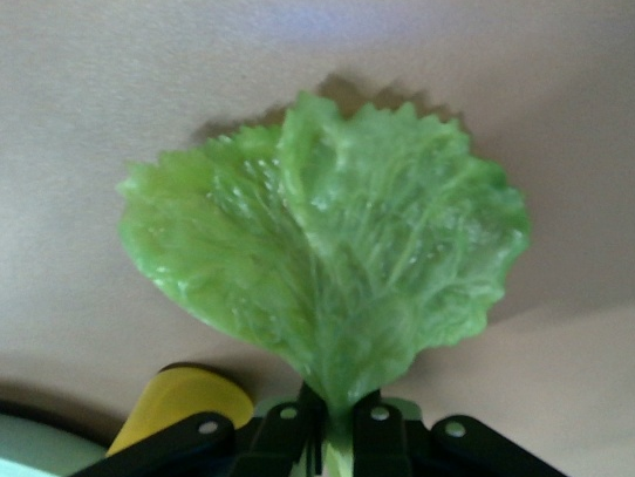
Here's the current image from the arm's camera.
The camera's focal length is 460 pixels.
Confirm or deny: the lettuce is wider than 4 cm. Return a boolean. True
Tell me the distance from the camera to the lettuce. Approx. 12.1 cm
